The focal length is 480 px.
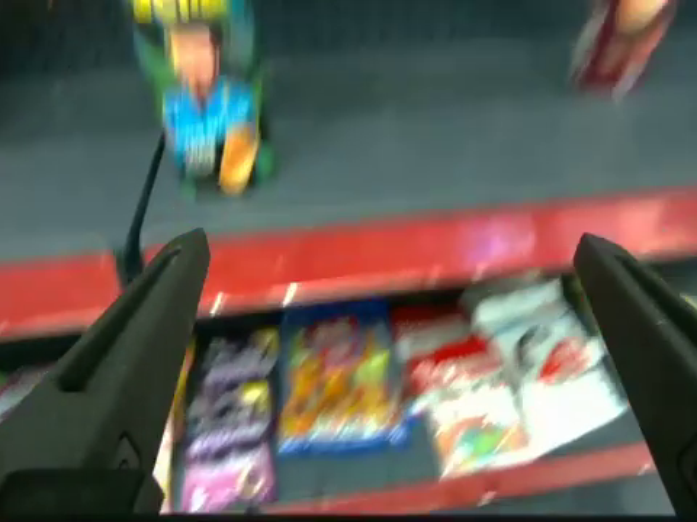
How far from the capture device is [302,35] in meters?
0.49

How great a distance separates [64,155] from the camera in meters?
0.36

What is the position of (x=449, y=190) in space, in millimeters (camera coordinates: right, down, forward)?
(64, -44, 304)

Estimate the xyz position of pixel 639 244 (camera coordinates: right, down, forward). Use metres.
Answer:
(0.190, -0.011, 0.306)

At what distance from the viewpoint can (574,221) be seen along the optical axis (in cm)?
29.5

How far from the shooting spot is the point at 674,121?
370 millimetres

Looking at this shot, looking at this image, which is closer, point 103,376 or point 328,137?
point 103,376

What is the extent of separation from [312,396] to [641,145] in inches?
18.03

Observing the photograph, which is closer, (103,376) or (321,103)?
(103,376)

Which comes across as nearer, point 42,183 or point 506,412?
point 42,183

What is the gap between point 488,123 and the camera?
37.6 centimetres

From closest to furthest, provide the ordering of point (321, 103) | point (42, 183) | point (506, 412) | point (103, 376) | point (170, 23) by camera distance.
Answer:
1. point (103, 376)
2. point (170, 23)
3. point (42, 183)
4. point (321, 103)
5. point (506, 412)

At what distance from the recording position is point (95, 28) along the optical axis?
0.46 meters

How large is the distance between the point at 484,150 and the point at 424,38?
0.23m

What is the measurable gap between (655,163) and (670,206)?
4.0cm

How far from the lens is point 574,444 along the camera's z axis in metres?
0.60

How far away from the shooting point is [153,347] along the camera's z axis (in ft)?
0.30

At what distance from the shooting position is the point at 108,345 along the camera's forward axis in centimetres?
8.6

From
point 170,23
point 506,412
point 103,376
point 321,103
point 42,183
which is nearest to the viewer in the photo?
point 103,376

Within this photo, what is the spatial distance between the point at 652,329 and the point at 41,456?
0.11 m

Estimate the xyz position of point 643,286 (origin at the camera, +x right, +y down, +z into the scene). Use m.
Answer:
(0.068, 0.006, 0.107)

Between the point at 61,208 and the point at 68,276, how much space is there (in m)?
0.06

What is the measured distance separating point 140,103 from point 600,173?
0.38 m
